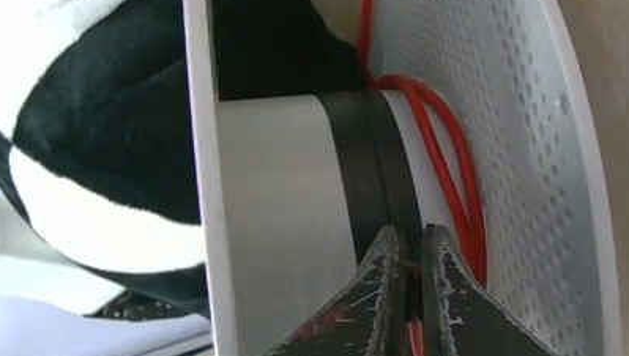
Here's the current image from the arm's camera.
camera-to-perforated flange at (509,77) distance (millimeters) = 140
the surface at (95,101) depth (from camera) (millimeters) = 265
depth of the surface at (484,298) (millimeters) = 99
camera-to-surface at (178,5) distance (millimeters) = 259
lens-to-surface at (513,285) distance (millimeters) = 154
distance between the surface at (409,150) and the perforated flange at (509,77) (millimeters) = 47
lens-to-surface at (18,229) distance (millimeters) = 483
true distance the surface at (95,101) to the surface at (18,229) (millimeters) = 251
